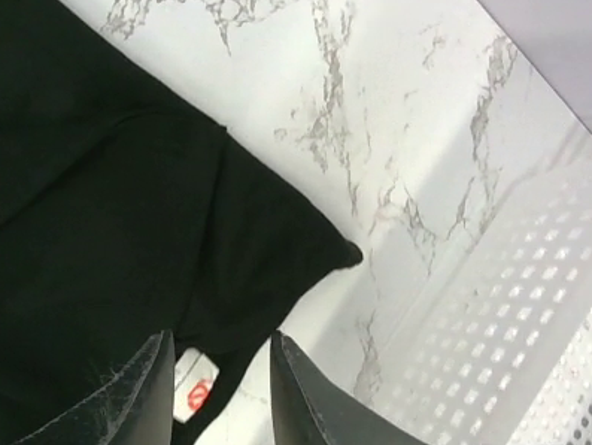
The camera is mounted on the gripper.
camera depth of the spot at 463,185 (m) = 0.334
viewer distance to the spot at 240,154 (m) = 0.265
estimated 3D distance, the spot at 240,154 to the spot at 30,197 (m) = 0.093
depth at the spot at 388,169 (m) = 0.310
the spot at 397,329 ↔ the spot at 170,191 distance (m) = 0.148
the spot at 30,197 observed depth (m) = 0.226
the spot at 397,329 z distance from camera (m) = 0.321
